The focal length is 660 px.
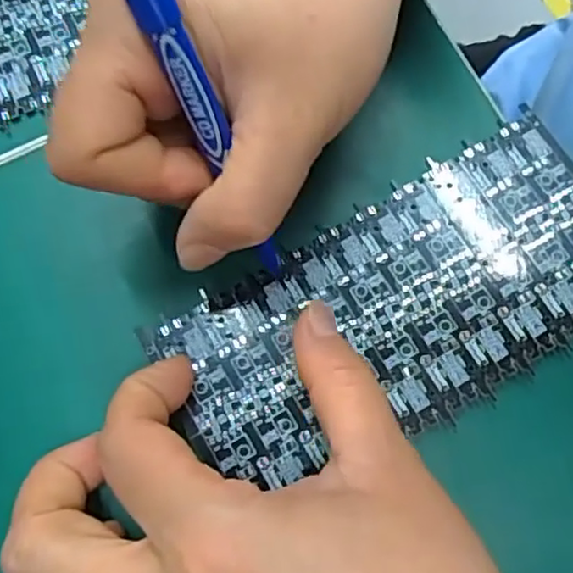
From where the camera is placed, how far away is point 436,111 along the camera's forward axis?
24.5 centimetres

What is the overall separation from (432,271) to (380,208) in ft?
0.096

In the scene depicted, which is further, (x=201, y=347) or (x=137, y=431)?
(x=201, y=347)

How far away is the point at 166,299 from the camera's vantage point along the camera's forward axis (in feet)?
0.750

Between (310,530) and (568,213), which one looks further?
(568,213)

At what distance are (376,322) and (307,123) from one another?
0.255ft

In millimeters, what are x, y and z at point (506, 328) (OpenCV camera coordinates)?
(74, 14, 224)

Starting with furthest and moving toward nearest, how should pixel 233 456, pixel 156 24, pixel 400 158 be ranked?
pixel 400 158 → pixel 233 456 → pixel 156 24

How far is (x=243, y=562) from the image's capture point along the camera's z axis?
153 millimetres

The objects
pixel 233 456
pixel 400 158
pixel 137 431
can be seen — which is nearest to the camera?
pixel 137 431

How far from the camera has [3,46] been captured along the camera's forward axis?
0.247 metres

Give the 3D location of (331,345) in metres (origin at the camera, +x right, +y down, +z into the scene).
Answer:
(0.014, 0.018, 0.208)

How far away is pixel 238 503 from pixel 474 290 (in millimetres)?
112

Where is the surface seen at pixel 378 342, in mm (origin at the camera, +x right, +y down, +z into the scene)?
(31, 19, 224)

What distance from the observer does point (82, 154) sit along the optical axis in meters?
0.169

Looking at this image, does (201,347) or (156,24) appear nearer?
(156,24)

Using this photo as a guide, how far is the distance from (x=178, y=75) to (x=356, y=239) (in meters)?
0.092

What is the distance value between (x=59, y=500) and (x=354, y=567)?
0.084 metres

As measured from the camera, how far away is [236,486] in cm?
17.1

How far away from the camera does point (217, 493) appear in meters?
0.165

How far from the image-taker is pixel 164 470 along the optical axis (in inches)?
6.78

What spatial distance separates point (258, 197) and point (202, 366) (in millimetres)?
71

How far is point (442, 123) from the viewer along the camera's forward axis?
24.4cm
